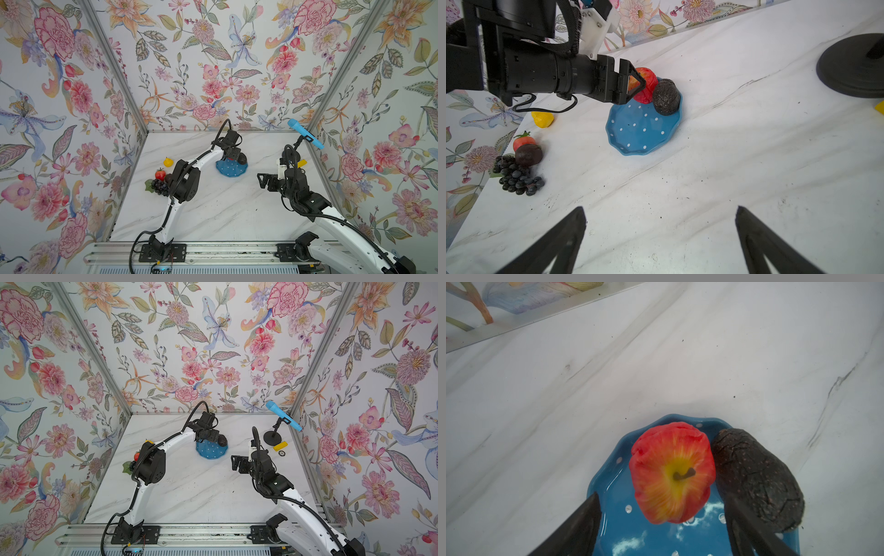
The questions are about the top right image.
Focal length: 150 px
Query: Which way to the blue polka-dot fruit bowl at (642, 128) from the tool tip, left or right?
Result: Relative to the gripper, the blue polka-dot fruit bowl at (642, 128) is on the left.
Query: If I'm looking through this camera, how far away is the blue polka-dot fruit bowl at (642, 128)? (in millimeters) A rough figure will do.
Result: The z-distance from the camera to the blue polka-dot fruit bowl at (642, 128) is 354 mm.
